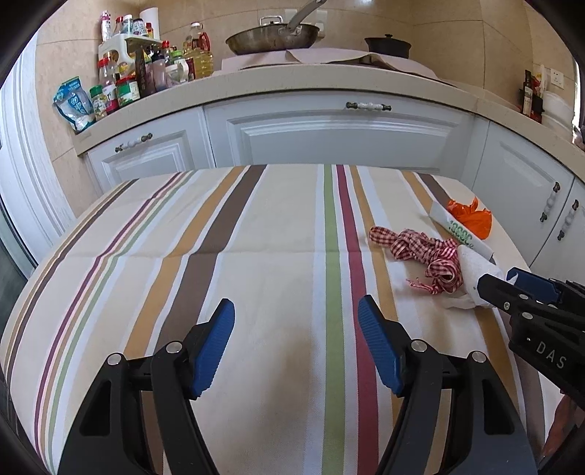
Give an estimate of the distance between the spot at pixel [408, 365] and the spot at pixel [286, 323]. Give it in centimeters. Roughly is fine.
10 cm
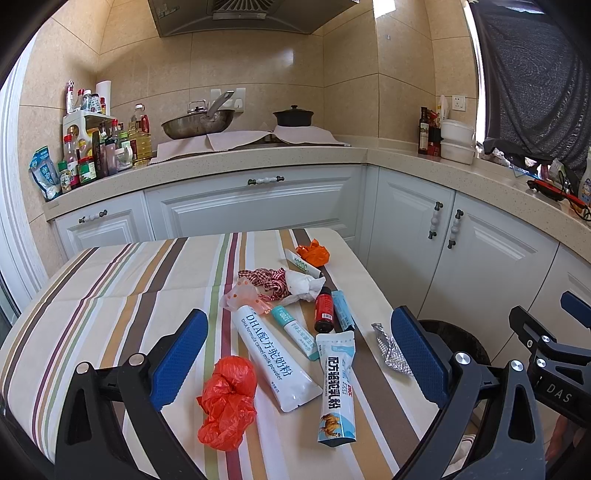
Give an estimate of the distance between the spot at pixel [188, 326] and the spot at pixel [223, 282]. Give it in centimeters. Roughly is fine.
27 cm
